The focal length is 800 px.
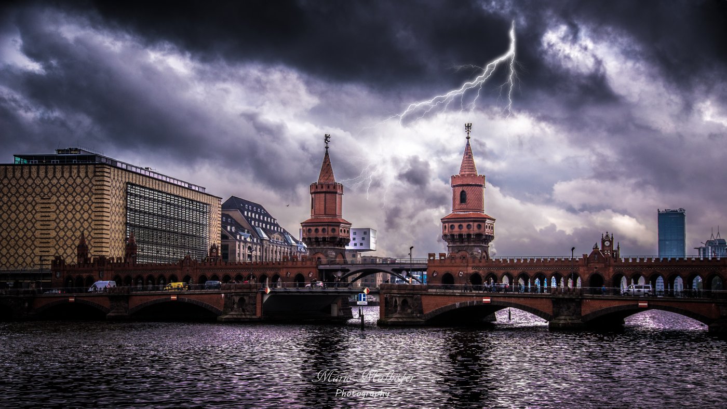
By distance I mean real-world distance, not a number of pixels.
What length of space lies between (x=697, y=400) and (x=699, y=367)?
15345 millimetres

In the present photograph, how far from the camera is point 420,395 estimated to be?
176ft

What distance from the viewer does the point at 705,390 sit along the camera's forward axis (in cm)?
5544

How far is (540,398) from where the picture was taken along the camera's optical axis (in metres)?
52.5

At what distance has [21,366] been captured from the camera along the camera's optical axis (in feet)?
224

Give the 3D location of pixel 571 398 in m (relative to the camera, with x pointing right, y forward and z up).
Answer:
(13.73, 52.59, -12.81)

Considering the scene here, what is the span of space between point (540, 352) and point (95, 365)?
40.9m

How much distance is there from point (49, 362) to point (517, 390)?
41.5 meters

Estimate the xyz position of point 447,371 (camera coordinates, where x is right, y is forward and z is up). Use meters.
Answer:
(6.81, 64.44, -13.47)

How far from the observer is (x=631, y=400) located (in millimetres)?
51875

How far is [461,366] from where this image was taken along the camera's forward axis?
67375 mm

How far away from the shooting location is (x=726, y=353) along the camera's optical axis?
73.4 metres

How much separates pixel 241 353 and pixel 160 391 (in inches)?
846

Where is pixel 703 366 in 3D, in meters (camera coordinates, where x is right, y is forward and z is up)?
(28.16, 66.06, -13.42)

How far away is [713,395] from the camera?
2108 inches

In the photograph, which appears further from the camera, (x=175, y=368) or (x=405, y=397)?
(x=175, y=368)

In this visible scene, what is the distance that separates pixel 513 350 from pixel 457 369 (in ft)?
48.9

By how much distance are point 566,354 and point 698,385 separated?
18.0 metres

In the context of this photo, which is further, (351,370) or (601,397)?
(351,370)

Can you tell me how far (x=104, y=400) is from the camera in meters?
52.0

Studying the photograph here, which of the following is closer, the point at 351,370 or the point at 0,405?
the point at 0,405
